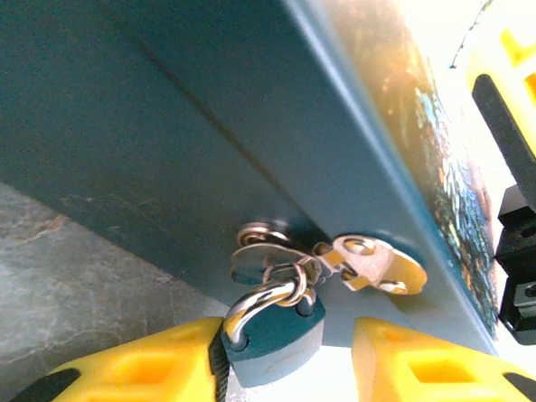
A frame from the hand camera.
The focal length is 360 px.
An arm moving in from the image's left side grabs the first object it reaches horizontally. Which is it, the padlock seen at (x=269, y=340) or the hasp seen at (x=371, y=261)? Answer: The padlock.
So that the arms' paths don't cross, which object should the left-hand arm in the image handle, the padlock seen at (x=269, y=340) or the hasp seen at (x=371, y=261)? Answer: The padlock.
